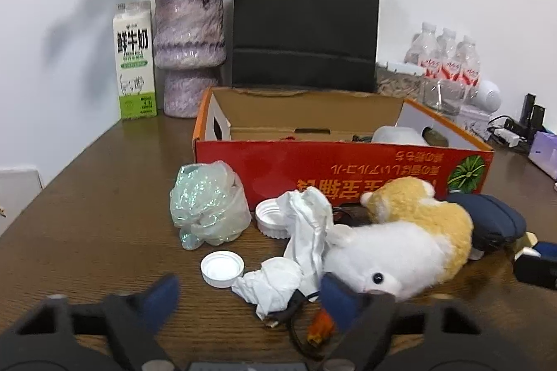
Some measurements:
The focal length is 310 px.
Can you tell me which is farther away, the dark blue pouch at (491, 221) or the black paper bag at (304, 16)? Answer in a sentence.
As for the dark blue pouch at (491, 221) and the black paper bag at (304, 16), the farther away is the black paper bag.
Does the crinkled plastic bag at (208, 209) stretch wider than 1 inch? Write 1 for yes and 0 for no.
1
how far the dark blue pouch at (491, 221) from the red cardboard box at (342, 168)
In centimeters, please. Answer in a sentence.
As the crow flies, the dark blue pouch at (491, 221) to the red cardboard box at (342, 168) is 14.3 centimeters.
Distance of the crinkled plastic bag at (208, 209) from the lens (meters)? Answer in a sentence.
The crinkled plastic bag at (208, 209) appears at a camera distance of 0.218 meters.
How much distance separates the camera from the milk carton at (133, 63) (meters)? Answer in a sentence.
Looking through the camera, the milk carton at (133, 63) is about 0.515 meters away.
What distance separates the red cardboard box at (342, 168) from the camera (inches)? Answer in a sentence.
The z-distance from the camera to the red cardboard box at (342, 168) is 10.6 inches.
